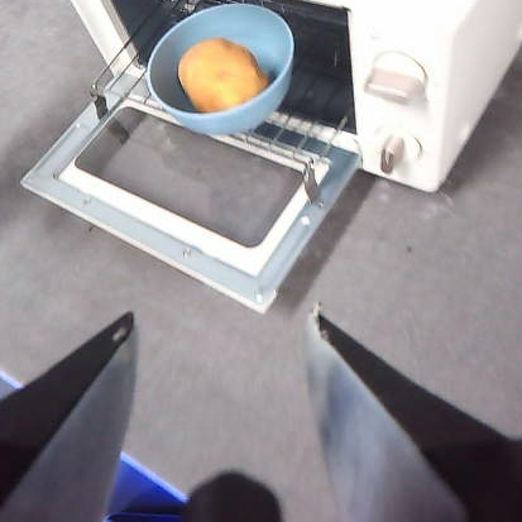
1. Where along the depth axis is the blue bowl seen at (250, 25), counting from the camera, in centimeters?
about 46.2 cm
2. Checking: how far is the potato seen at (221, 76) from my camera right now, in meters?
about 0.437 m
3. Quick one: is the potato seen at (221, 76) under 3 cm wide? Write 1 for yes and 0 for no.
0
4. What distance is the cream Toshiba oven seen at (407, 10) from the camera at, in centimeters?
about 32.8 cm
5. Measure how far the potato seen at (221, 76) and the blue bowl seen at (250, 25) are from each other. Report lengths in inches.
about 2.3 in
